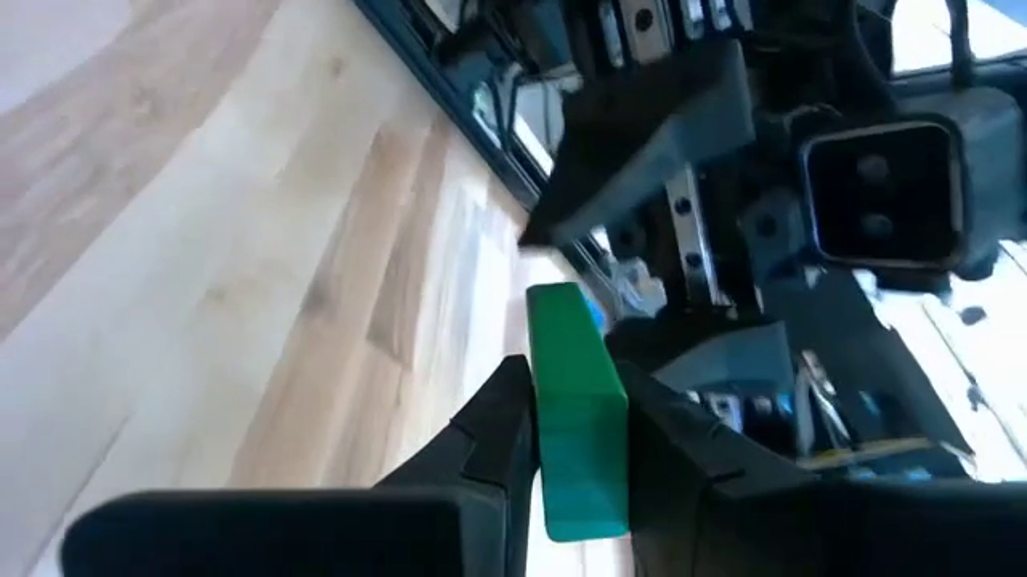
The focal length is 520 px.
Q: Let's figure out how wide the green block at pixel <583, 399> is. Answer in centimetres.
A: roughly 1.5 centimetres
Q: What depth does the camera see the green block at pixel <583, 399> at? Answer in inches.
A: I'd say 3.4 inches.
